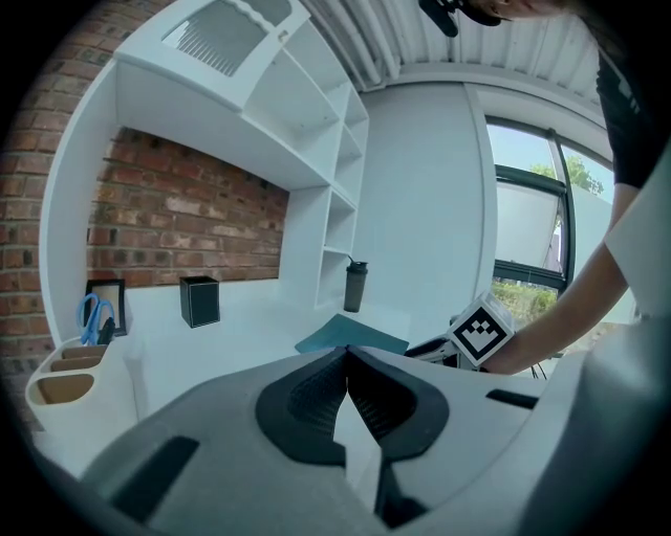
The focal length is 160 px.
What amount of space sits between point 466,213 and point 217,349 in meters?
1.298

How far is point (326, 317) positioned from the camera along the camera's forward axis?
1.811 ft

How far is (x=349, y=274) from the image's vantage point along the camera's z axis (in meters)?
0.646

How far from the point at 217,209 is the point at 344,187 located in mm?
637

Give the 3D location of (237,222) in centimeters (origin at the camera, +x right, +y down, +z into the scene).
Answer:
(-41.0, -18.3, 55.9)

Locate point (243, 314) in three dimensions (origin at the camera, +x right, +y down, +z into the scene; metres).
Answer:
(-0.309, 0.151, 0.455)

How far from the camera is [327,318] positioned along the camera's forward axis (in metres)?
0.548

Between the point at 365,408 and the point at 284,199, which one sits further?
the point at 284,199

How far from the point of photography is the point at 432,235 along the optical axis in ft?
2.975

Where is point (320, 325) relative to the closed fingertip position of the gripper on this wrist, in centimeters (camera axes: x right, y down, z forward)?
(-7.0, 12.9, 37.7)

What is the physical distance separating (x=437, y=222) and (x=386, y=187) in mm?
422

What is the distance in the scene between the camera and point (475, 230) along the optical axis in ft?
2.610

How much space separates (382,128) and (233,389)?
1584 millimetres

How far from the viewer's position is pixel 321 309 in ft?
2.086

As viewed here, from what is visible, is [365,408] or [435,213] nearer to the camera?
[365,408]

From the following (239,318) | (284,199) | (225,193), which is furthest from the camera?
(284,199)

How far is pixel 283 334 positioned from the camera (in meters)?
0.394

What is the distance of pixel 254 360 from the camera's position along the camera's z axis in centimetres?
26.7

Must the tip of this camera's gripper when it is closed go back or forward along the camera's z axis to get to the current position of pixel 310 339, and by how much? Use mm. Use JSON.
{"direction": "forward", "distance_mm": 262}

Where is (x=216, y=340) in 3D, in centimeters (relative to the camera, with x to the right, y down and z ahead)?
(-28.2, 16.7, 29.1)

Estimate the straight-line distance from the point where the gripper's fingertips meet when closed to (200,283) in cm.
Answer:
41.7

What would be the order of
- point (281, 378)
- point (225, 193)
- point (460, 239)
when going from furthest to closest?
point (460, 239) → point (225, 193) → point (281, 378)

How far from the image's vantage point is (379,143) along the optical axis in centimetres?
103.3

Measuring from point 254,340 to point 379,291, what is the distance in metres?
0.856

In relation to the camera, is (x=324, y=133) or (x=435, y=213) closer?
(x=324, y=133)

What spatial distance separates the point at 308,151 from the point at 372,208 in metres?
0.598

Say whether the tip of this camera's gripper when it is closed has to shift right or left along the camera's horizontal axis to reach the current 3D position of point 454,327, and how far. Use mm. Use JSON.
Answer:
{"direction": "right", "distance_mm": 144}
